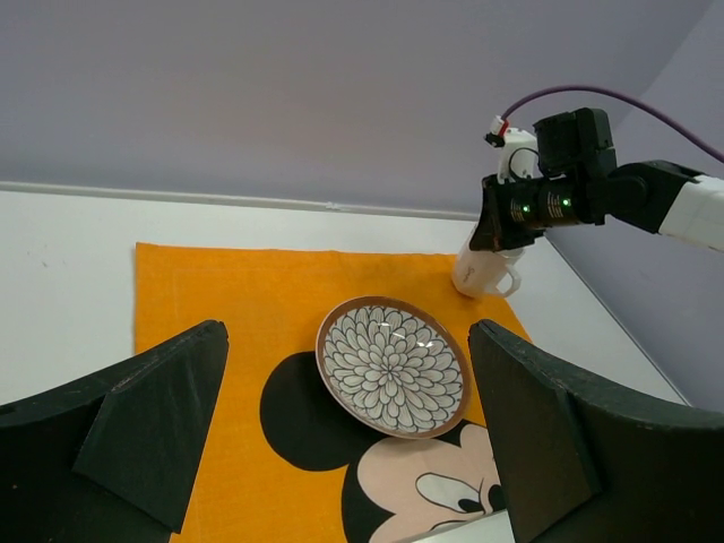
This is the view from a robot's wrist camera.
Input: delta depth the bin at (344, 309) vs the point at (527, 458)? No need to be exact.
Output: This photo doesn't show any bin.
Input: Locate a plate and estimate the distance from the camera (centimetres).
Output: (391, 365), 57 centimetres
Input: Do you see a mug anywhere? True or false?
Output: true
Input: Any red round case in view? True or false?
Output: false
